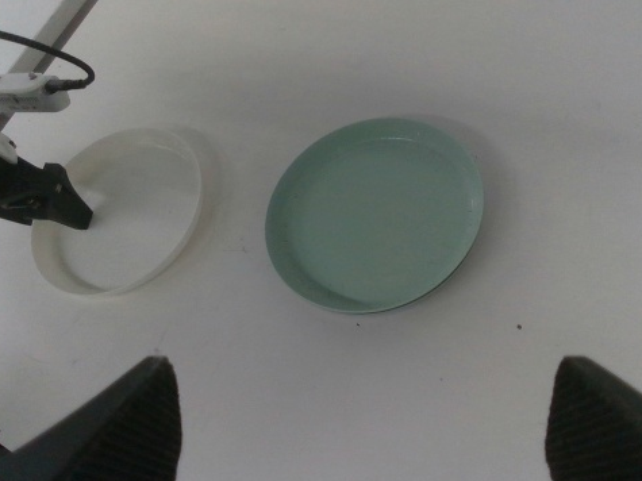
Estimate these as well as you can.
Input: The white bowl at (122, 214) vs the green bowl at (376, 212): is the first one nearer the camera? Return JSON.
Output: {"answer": false}
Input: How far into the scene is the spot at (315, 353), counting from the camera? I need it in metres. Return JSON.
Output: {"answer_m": 0.490}
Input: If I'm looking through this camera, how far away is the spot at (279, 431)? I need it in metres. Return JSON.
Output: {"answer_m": 0.471}
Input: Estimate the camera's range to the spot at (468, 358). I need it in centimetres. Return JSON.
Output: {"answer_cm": 45.2}
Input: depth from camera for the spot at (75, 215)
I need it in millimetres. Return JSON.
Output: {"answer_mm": 595}
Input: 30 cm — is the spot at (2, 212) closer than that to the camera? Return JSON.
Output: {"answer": false}
